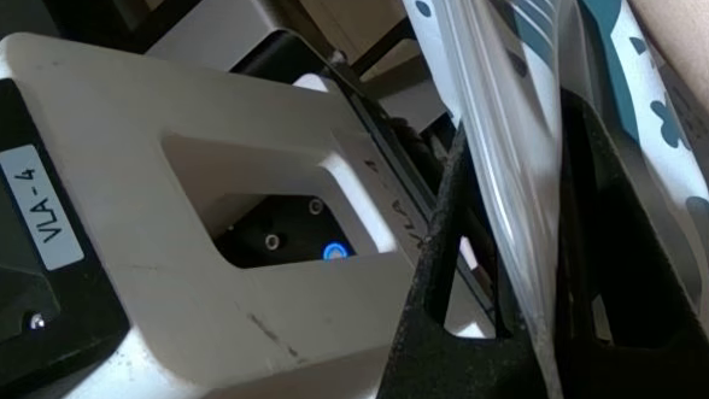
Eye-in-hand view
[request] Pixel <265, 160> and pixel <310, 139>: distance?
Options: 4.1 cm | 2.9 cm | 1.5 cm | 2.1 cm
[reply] 4.1 cm
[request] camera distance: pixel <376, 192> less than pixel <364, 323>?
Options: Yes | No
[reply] No
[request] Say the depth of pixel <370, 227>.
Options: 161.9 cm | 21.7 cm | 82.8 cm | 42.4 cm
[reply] 42.4 cm
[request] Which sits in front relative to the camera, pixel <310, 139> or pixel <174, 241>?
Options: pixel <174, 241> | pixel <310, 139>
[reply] pixel <174, 241>
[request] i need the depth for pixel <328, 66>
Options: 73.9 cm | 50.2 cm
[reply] 50.2 cm
